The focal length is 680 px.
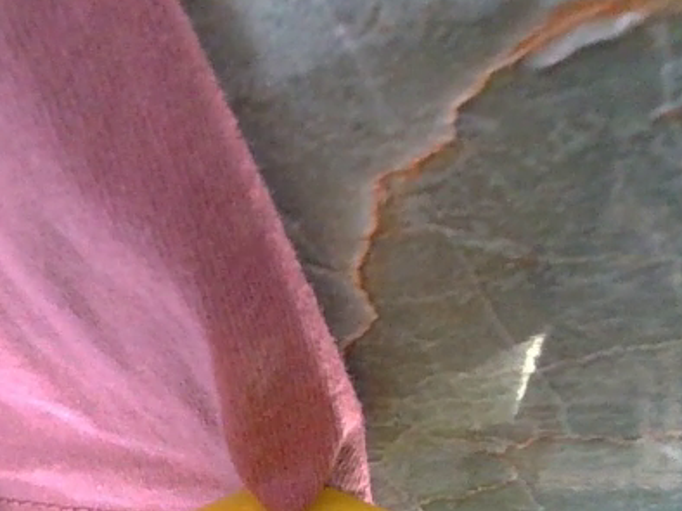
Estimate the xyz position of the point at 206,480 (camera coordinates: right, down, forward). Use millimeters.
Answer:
(-19, 32, 95)

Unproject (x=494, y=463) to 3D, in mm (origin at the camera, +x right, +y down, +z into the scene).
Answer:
(19, 26, 84)

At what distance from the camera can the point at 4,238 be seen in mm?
73

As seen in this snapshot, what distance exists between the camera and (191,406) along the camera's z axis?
84mm

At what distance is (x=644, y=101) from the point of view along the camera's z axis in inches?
2.04

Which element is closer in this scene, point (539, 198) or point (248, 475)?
point (539, 198)

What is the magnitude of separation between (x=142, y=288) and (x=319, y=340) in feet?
0.065

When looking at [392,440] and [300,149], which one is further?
[392,440]

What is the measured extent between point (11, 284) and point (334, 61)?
4.9 centimetres

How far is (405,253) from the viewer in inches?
2.59

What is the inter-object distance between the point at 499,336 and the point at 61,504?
0.084 meters

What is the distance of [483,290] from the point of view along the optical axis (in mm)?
67

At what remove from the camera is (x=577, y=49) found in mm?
50

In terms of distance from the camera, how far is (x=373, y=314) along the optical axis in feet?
0.236

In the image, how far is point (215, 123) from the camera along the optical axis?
0.060 meters

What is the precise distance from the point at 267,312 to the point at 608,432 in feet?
0.131

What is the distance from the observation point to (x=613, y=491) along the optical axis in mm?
83

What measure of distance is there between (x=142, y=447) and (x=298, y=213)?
4.9 centimetres

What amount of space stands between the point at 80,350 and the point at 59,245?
0.017m

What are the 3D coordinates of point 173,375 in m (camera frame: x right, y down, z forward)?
(-0.020, 0.014, 0.080)
